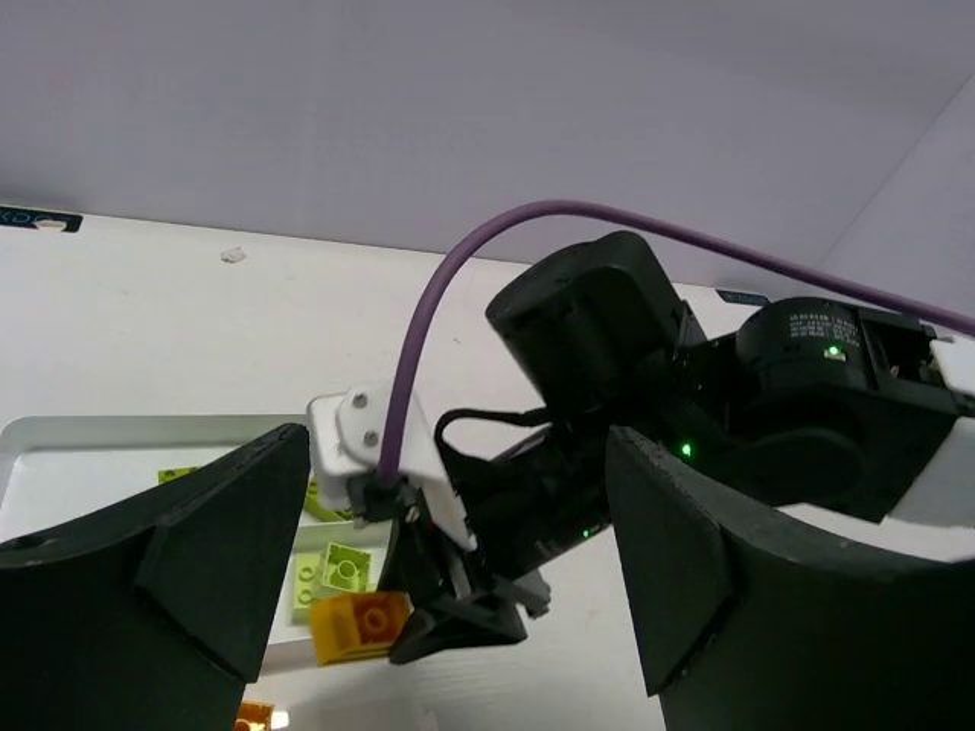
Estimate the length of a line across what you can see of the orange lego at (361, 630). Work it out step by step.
Physical size ≈ 3.3 cm
Opposite edges: (356, 594), (365, 657)
Size in pixels = √((365 - 356)² + (657 - 594)²) = 64 px
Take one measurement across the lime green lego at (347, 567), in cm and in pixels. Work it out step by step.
Physical size ≈ 3.1 cm
Opposite edges: (323, 565), (369, 570)
Size in pixels = √((369 - 323)² + (570 - 565)²) = 46 px
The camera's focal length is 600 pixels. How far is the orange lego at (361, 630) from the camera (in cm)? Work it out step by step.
Distance from the camera = focal length × physical size / size in pixels = 600 × 3.3 / 64 = 30.9 cm
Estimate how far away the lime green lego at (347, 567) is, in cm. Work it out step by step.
Distance from the camera = focal length × physical size / size in pixels = 600 × 3.1 / 46 = 40.4 cm
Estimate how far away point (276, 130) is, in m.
0.626
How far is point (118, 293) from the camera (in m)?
0.574
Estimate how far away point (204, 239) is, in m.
0.667
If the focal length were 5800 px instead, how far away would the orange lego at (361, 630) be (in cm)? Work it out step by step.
Distance from the camera = focal length × physical size / size in pixels = 5800 × 3.3 / 64 = 299.1 cm
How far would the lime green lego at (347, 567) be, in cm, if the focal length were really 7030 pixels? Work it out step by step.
Distance from the camera = focal length × physical size / size in pixels = 7030 × 3.1 / 46 = 473.8 cm
